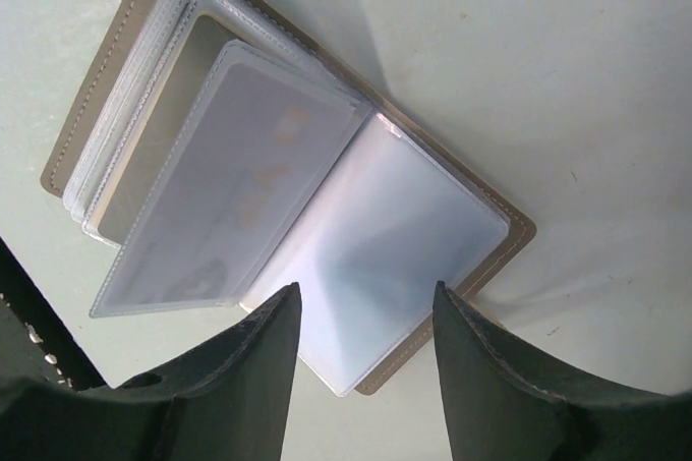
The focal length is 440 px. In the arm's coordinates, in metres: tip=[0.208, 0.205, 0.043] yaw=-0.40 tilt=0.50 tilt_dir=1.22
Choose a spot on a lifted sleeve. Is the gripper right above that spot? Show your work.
Lifted sleeve: at (230, 193)
Going straight down, the gripper lands at: (366, 278)
Error right in the picture: about -0.042 m
Error up in the picture: about 0.034 m
Picture right, in the arm's axes = (cos(yaw), sin(yaw)) = (cos(-0.40), sin(-0.40)) = (0.921, -0.389)
Picture up, in the arm's axes = (-sin(yaw), cos(yaw)) = (0.389, 0.921)
Move = error right * picture right + error up * picture up = -0.042 * (0.921, -0.389) + 0.034 * (0.389, 0.921) = (-0.025, 0.048) m
Target = tip + move = (0.208, 0.205) + (-0.025, 0.048) = (0.183, 0.253) m
Distance to move = sqrt((-0.025)^2 + 0.048^2) = 0.054 m
Lined up (within 0.02 m)? 0.054 >= 0.02, so no
